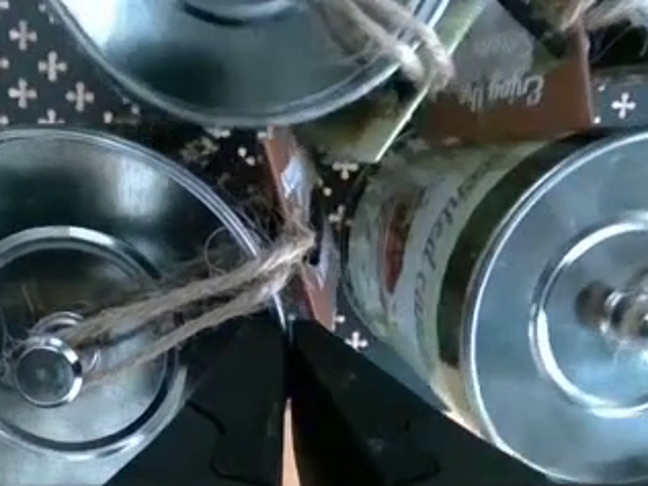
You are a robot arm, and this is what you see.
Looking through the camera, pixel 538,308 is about 13 centimetres away.
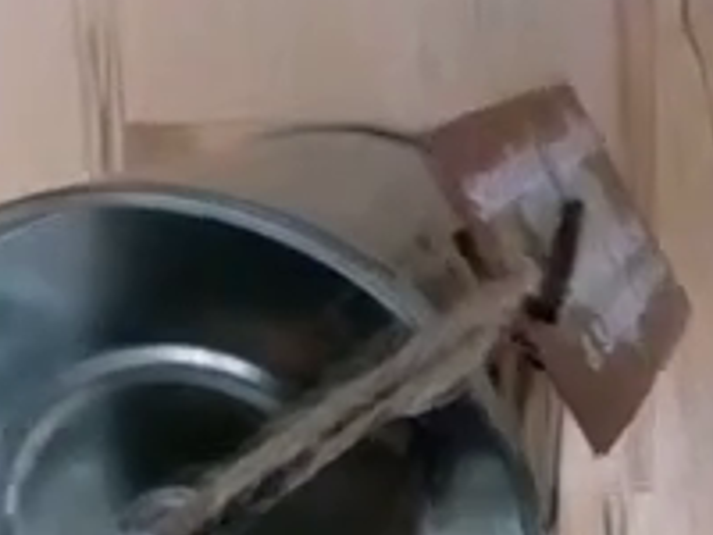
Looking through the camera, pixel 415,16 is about 19 centimetres away.
